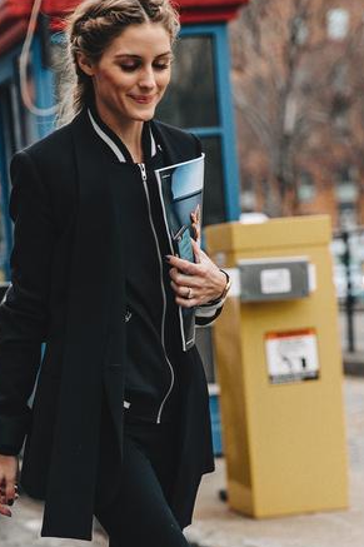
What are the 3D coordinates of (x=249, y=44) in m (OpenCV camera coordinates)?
(1.29, -4.38, 30.12)

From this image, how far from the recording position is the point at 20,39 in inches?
356

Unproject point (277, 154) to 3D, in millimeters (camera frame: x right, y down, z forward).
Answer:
(1920, -2399, 31746)

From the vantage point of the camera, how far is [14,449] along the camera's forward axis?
328 cm

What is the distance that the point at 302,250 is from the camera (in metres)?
6.67

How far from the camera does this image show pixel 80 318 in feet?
10.4

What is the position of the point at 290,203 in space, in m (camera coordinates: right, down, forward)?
(2.40, -1.54, 34.58)

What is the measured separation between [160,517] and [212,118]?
243 inches

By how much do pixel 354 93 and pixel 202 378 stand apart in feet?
160

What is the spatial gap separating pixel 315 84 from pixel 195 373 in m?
38.3

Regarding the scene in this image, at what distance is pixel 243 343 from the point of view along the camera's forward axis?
6.65 meters

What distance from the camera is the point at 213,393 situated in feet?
29.9

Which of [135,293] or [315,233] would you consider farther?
[315,233]

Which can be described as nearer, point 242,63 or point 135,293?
point 135,293

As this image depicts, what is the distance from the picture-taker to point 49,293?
10.8 ft

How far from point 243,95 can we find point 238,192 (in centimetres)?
2414

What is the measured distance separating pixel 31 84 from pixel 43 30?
1.71ft

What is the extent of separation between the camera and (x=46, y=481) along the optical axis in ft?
10.5

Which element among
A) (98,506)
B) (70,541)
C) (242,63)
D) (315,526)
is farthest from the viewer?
(242,63)

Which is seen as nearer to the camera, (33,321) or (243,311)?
(33,321)

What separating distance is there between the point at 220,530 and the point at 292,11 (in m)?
24.9

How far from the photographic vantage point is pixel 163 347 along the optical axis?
10.7 ft

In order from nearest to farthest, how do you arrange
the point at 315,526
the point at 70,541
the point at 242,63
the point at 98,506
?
the point at 98,506, the point at 315,526, the point at 70,541, the point at 242,63
